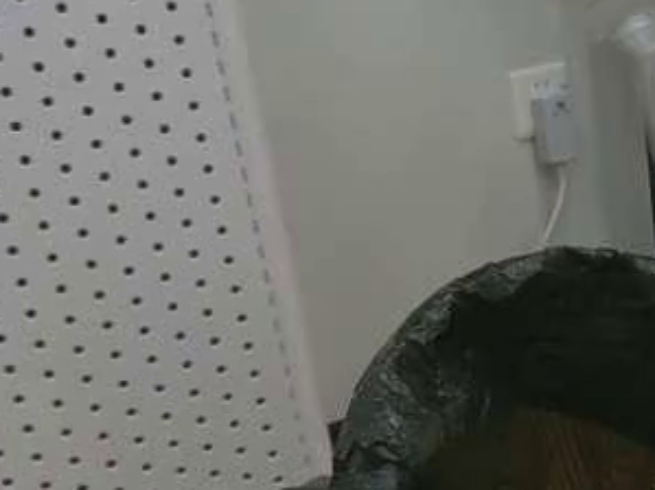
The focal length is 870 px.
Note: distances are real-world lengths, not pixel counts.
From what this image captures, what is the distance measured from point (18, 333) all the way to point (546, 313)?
0.853ft

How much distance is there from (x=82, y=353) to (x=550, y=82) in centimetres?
83.4

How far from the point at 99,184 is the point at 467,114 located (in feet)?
2.410

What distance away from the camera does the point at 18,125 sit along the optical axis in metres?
0.408

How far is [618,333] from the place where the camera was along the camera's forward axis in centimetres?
28.3

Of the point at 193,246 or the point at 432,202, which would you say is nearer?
the point at 193,246

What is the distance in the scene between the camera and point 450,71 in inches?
42.12

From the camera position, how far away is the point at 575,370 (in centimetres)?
28.1

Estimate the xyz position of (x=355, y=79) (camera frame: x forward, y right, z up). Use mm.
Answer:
(1029, 32, 192)

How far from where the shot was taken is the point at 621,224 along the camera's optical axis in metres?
1.189

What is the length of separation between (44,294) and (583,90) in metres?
0.890

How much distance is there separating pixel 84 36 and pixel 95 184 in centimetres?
7.0

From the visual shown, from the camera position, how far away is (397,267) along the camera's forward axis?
3.543 ft

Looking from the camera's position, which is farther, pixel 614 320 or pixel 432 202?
pixel 432 202

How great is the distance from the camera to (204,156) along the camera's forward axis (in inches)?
17.28

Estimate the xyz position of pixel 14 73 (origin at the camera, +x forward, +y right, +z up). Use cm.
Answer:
(40.0, -14.5, 7.9)

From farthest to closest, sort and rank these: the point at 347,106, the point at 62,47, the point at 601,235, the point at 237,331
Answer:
the point at 601,235 → the point at 347,106 → the point at 237,331 → the point at 62,47

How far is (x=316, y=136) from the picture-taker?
1.022 metres

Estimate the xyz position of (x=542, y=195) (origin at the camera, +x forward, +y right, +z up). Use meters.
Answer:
(1.139, 0.278, 0.062)

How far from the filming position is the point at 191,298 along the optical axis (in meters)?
0.445

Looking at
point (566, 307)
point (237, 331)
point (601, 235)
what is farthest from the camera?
point (601, 235)

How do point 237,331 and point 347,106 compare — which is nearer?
point 237,331

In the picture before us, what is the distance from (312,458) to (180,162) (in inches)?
7.24
